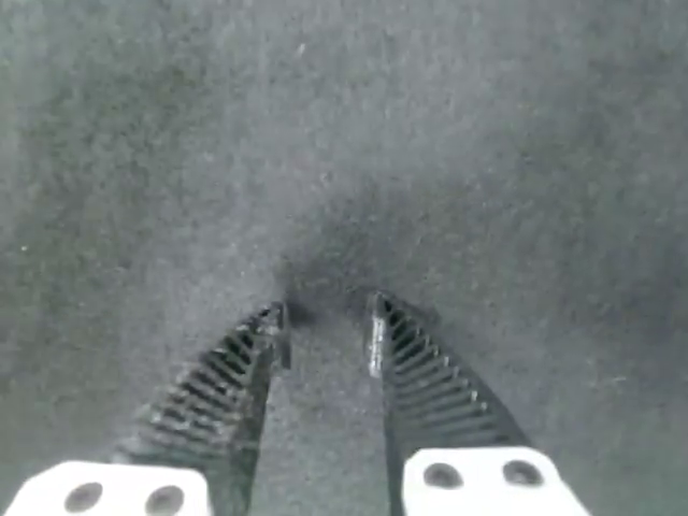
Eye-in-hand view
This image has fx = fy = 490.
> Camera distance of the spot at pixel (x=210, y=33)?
Its depth is about 4.0 inches.
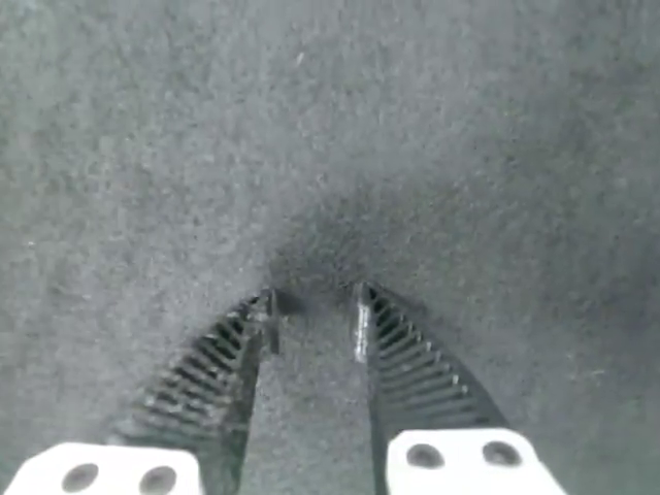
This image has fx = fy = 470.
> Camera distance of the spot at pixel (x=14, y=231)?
Its depth is about 4.7 inches.
